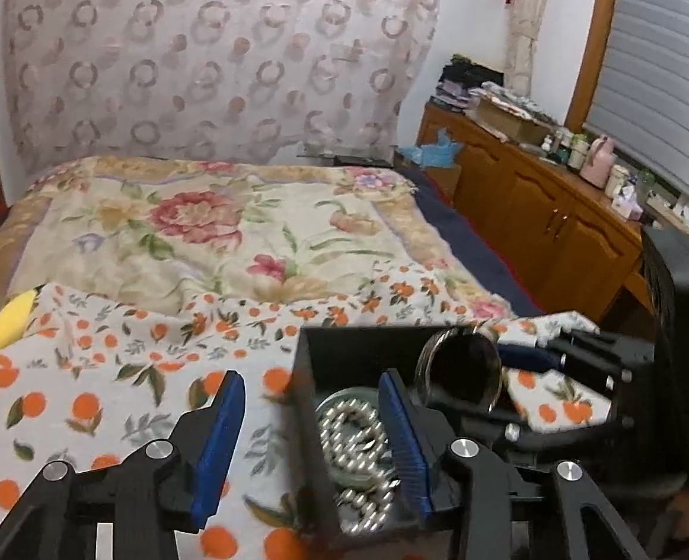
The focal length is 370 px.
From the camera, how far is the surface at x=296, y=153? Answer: ~6.5 feet
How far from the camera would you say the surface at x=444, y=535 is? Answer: ~0.6 feet
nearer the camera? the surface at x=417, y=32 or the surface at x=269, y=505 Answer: the surface at x=269, y=505
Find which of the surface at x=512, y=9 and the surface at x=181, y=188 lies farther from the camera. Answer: the surface at x=512, y=9
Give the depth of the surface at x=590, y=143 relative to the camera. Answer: ~4.8 feet
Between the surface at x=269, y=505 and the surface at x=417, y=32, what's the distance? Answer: ~7.3 feet
